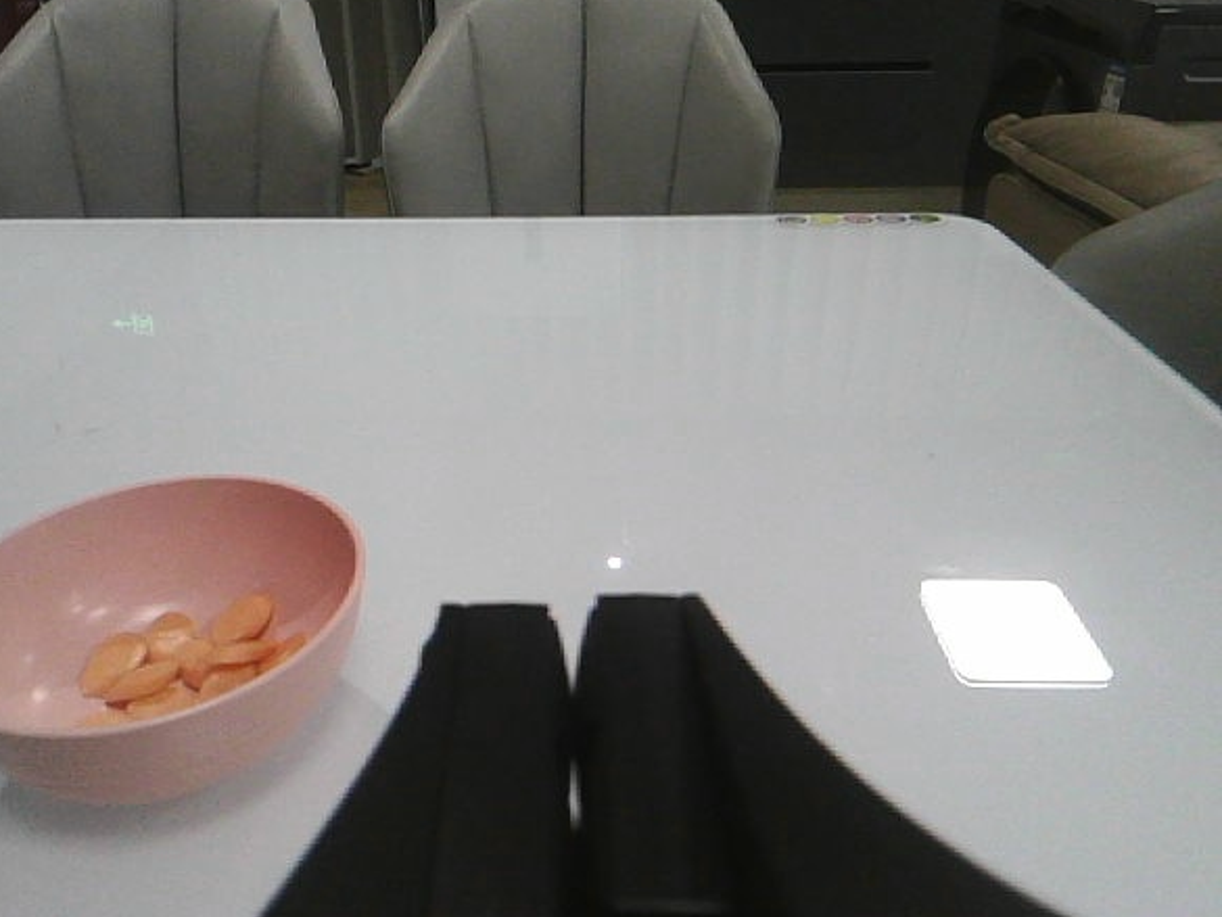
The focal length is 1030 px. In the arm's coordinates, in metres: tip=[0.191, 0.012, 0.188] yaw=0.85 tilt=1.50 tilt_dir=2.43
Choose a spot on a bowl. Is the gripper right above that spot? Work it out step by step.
Bowl: pixel (7, 633)
Where the gripper would land: below the image
Offset right in the image ≈ -0.184 m
Offset up in the image ≈ 0.173 m
Image right, in the arm's axes = (cos(yaw), sin(yaw)) = (cos(0.85), sin(0.85)) = (0.660, 0.751)
Image up, in the arm's axes = (-sin(yaw), cos(yaw)) = (-0.751, 0.660)
Move = offset right × image right + offset up × image up = -0.184 × (0.660, 0.751) + 0.173 × (-0.751, 0.660) = (-0.251, -0.024) m
New position = tip + move = (0.191, 0.012) + (-0.251, -0.024) = (-0.060, -0.012) m
Length of the move = √((-0.251)² + (-0.024)²) = 0.252 m
Lined up (within 0.02 m)? 0.252 ≥ 0.02, so no
